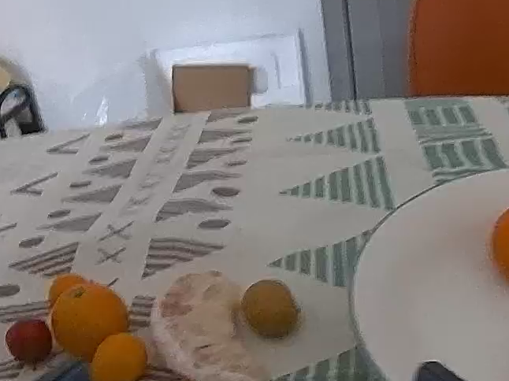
- If the white plate at (399, 288) were picked up and set down at the red fruit at (28, 338), which way would it have moved across the image: left or right?
a) right
b) left
- b) left
- in this photo, which way does the white plate at (399, 288) have to slide to end up at the yellow-green fruit at (270, 307): right or left?
a) right
b) left
- b) left
- At a 0.61 inches opening, is the yellow-green fruit at (270, 307) too wide for the gripper fingers?
a) No
b) Yes
- b) Yes
